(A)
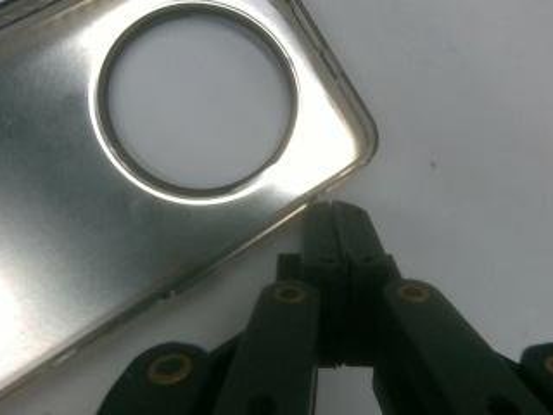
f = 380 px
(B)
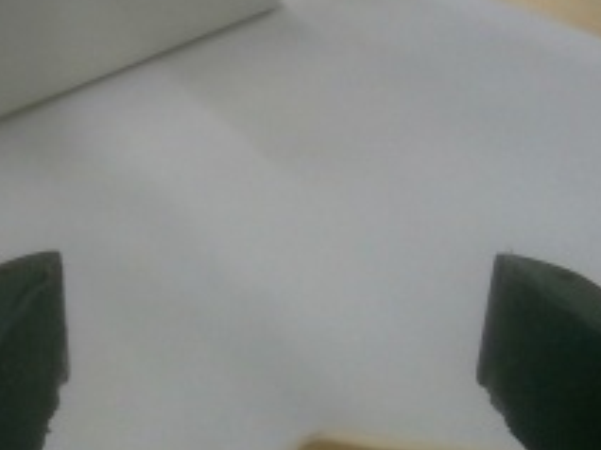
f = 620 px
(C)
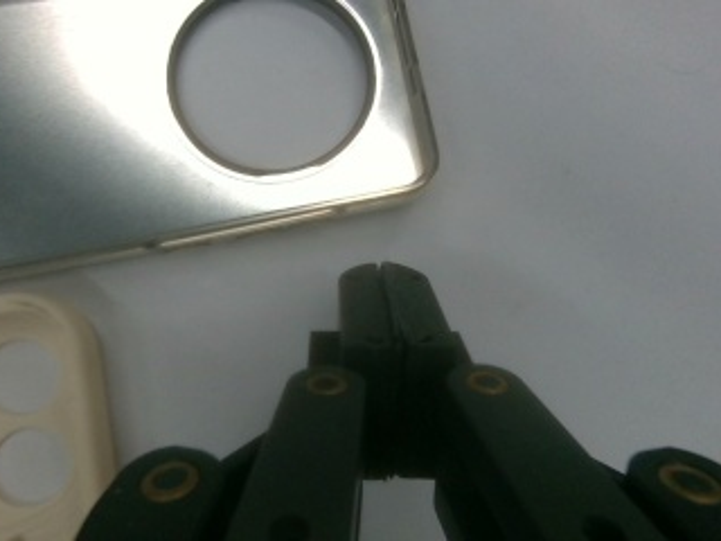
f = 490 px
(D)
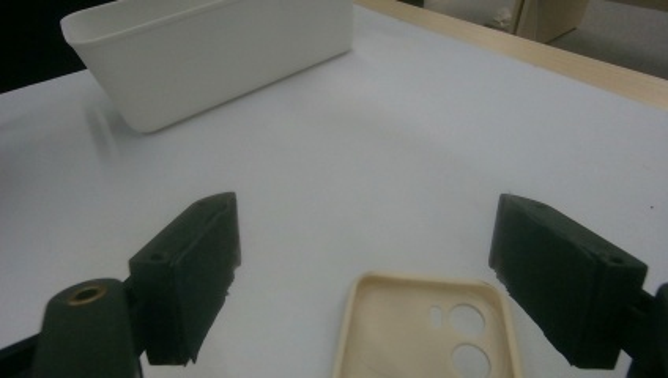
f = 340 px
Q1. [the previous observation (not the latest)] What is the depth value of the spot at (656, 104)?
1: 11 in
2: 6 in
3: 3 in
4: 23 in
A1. 2

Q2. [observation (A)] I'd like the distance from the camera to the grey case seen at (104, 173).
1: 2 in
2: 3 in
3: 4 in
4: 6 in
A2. 3

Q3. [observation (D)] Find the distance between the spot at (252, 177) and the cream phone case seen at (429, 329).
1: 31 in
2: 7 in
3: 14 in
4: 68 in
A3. 2

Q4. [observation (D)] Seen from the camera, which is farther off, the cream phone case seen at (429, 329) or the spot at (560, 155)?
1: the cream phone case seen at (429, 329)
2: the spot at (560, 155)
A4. 2

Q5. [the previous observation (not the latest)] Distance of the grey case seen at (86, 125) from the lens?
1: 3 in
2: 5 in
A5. 2

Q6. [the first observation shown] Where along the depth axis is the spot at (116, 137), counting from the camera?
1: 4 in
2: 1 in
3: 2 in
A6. 1

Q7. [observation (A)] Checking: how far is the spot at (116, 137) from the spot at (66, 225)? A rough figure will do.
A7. 1 in

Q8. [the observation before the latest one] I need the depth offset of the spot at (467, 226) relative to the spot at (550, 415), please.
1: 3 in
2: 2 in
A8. 1

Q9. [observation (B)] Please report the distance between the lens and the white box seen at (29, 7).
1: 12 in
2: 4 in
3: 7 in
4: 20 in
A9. 1

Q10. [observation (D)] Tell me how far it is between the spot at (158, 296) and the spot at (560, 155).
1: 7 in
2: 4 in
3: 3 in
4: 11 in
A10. 4

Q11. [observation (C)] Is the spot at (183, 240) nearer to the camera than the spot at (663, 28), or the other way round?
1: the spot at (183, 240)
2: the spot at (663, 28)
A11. 1

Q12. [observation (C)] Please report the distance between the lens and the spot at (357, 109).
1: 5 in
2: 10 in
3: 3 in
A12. 1

